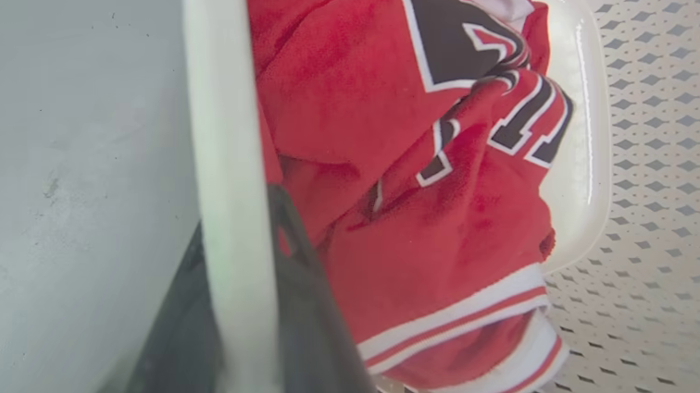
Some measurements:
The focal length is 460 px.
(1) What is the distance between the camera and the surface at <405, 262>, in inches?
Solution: 7.3 inches
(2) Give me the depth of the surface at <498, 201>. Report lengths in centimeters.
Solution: 20.8 centimeters
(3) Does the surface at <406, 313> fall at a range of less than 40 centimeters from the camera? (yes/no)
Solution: Yes
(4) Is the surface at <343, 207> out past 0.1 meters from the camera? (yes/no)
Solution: Yes
